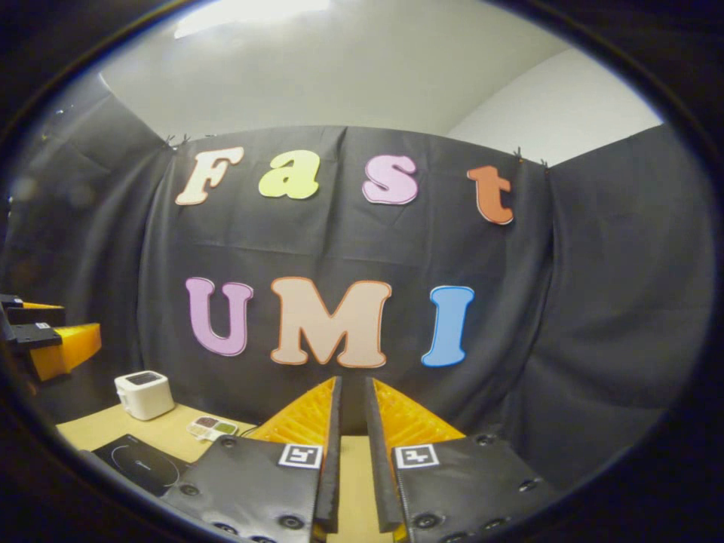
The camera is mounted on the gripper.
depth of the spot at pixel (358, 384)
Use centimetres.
72.5 centimetres
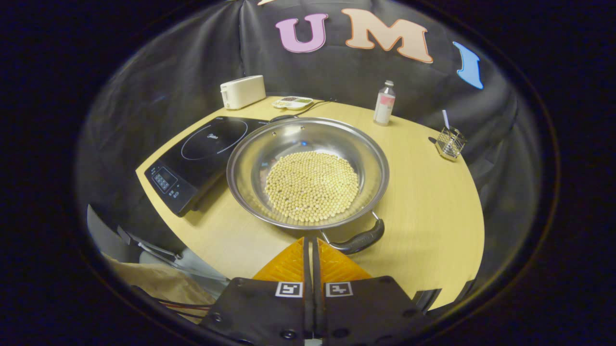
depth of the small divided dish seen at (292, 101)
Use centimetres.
61.0 centimetres
